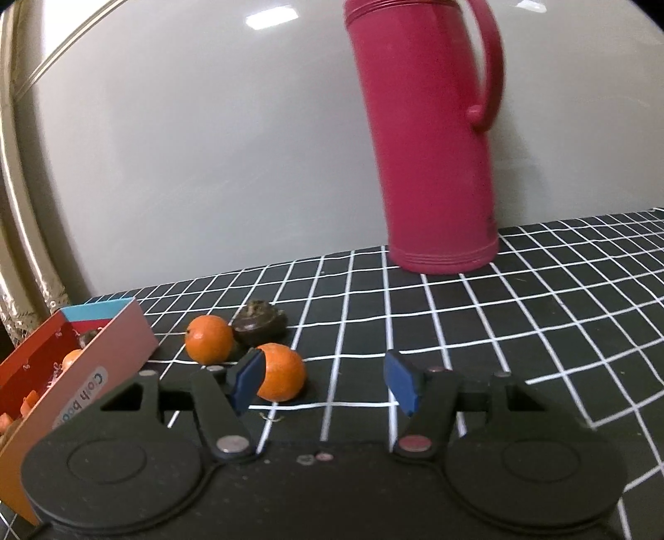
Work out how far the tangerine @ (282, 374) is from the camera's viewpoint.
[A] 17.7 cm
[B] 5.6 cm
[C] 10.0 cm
[A]
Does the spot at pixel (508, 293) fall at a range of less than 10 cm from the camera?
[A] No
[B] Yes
[A]
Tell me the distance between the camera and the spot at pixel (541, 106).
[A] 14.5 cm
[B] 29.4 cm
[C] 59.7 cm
[B]
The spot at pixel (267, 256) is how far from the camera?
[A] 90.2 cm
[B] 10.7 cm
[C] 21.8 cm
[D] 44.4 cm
[D]
